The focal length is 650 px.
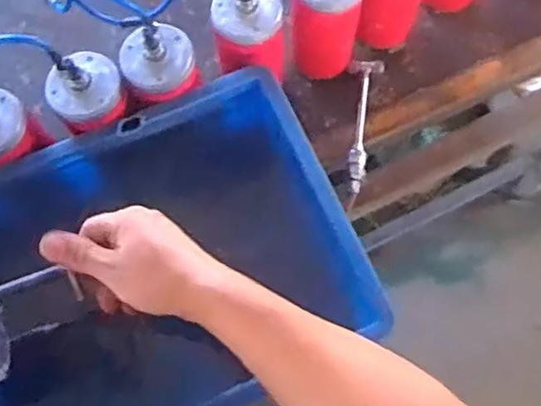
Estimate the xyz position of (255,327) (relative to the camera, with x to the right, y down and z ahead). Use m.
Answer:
(-0.011, 0.088, 0.486)

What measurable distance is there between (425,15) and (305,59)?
17.2 centimetres

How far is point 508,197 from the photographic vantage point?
4.859ft

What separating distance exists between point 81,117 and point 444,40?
465mm

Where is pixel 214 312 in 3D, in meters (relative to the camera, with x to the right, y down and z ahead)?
(-0.041, 0.079, 0.499)

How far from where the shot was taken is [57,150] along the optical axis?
64.0 centimetres

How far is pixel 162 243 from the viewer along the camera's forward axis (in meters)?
0.516

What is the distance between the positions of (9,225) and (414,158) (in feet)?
1.581

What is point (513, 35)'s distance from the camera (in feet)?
2.705

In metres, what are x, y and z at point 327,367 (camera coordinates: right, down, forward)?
(0.038, 0.107, 0.451)

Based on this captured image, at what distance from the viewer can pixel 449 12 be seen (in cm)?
81.6

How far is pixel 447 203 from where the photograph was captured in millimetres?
1410

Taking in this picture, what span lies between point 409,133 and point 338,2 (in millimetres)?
205

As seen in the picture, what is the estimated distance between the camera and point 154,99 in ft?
2.116

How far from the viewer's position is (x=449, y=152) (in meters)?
0.793

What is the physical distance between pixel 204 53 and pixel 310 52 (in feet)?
0.462

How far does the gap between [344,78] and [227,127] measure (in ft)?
0.573

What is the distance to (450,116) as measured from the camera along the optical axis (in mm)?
794
